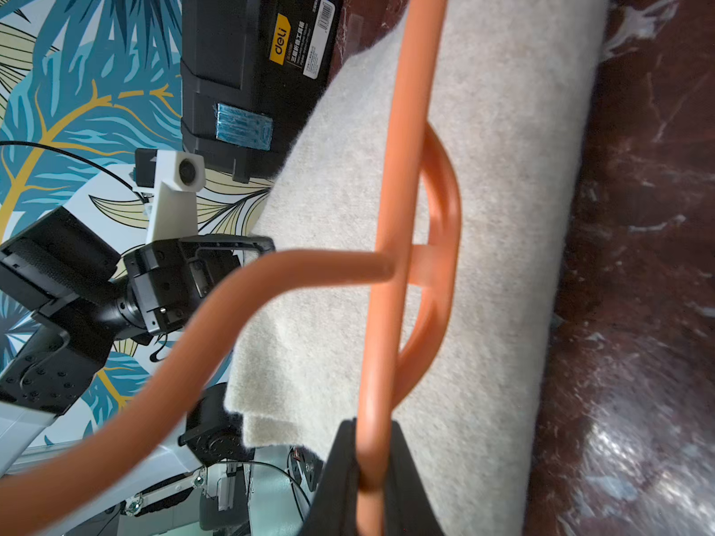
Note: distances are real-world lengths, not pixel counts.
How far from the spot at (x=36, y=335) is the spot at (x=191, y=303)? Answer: 15.9 cm
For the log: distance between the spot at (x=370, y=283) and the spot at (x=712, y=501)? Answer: 13.2 cm
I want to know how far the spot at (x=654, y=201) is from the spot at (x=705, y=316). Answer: 4.0 cm
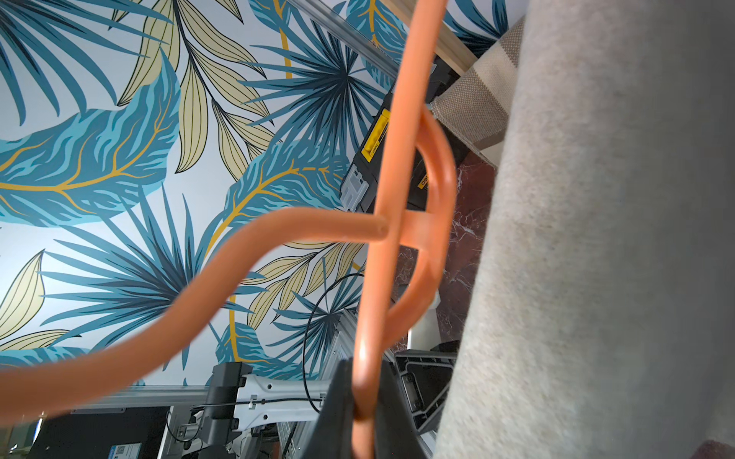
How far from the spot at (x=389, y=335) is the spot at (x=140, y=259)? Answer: 75.1 cm
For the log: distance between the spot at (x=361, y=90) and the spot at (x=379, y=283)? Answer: 80.4 cm
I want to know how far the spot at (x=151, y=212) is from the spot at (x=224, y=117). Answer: 26.7 cm
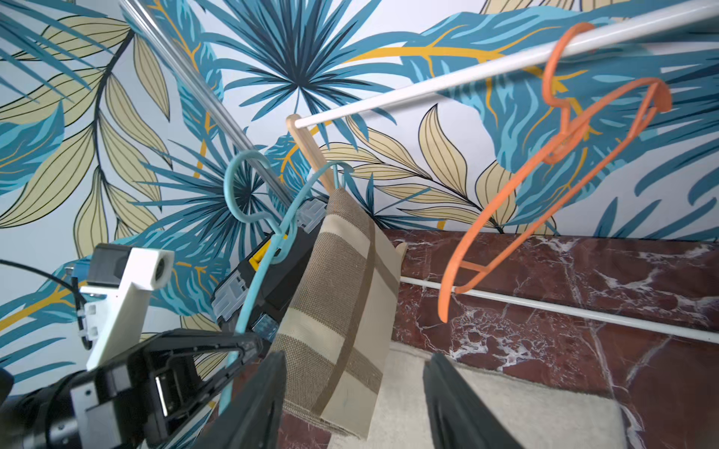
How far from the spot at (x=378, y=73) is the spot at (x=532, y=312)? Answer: 52.9 cm
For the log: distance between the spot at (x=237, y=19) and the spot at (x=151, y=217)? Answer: 46.6 cm
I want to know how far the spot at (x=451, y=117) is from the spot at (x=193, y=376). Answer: 53.2 cm
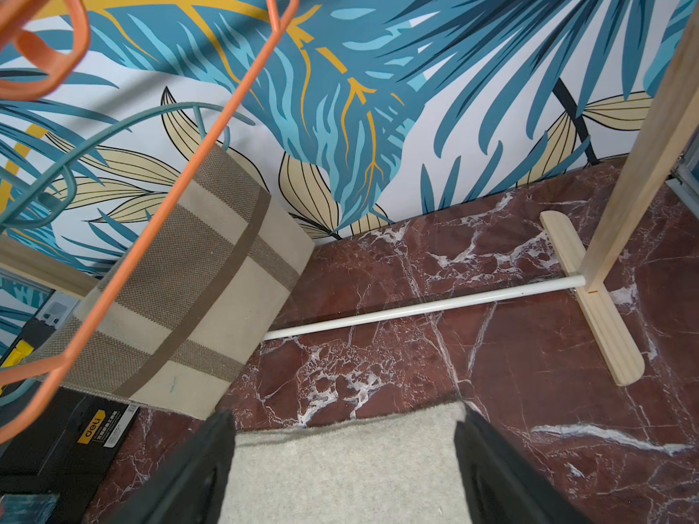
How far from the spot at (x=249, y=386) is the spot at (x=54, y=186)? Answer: 44.8 cm
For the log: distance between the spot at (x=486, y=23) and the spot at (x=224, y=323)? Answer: 46.4 cm
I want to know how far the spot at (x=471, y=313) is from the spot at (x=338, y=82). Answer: 34.2 cm
